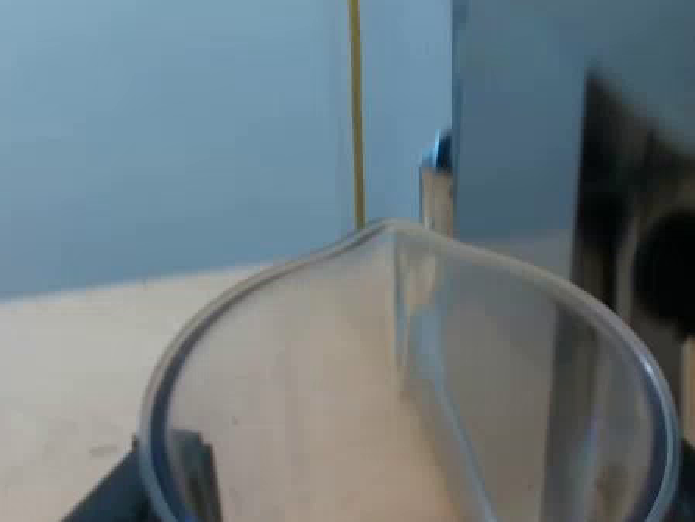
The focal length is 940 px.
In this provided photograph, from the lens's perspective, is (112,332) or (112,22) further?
(112,22)

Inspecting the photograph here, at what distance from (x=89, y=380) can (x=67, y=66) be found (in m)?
0.573

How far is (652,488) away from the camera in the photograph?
95 millimetres

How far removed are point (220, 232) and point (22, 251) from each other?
0.694ft

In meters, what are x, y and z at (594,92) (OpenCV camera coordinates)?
(0.056, -0.038, 0.213)

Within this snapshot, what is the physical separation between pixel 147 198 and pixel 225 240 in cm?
9.8

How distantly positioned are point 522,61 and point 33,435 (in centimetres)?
30.7

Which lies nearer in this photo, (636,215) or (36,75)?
(636,215)

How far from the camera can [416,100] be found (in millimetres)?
993

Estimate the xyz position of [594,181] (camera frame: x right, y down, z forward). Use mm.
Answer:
(59, -19, 225)

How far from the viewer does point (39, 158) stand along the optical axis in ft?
3.298

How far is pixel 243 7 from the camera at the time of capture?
3.206 ft

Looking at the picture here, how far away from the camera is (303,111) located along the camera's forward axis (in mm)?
1032

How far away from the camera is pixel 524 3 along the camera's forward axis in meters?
0.250

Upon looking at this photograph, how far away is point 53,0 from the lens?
37.12 inches

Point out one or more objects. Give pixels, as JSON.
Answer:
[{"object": "measuring glass", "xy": [405, 421]}]

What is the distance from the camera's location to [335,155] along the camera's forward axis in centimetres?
105.6

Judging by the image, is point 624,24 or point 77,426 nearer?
point 624,24
